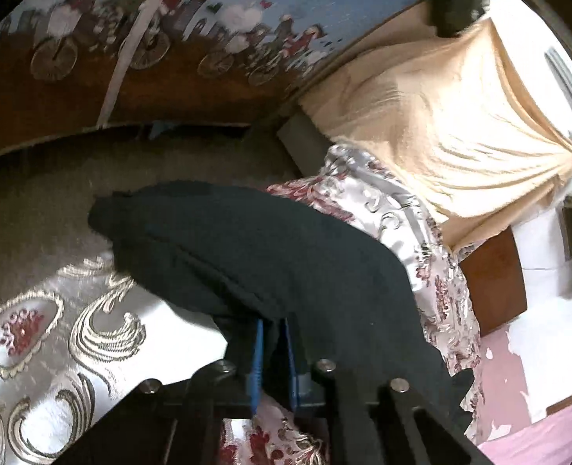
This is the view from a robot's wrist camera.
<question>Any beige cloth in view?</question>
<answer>yep</answer>
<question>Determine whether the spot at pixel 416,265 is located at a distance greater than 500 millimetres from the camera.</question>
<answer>nope</answer>
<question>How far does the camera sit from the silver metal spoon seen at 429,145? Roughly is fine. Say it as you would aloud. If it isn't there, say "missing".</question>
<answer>missing</answer>
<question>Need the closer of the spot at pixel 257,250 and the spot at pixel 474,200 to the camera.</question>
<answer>the spot at pixel 257,250</answer>
